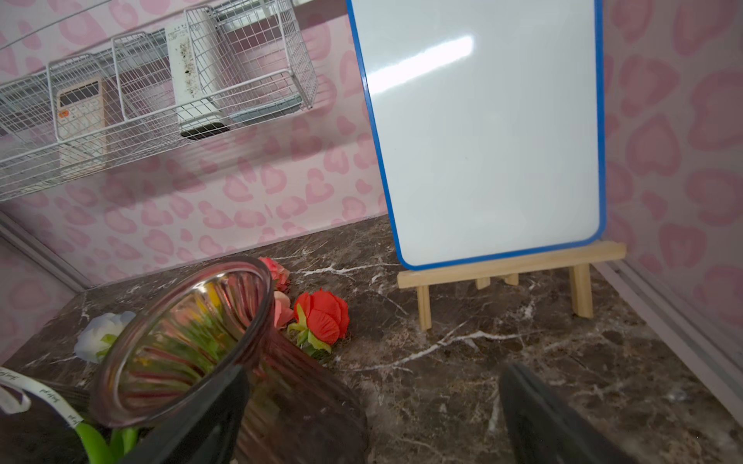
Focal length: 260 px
what depth is the red rose located at <282, 273> at
Report lengths in centimetres. A rough figure will do. Leave out the unit.
=> 46
To grab the red rose located at <282, 273>, do I steer left or right?
=> left
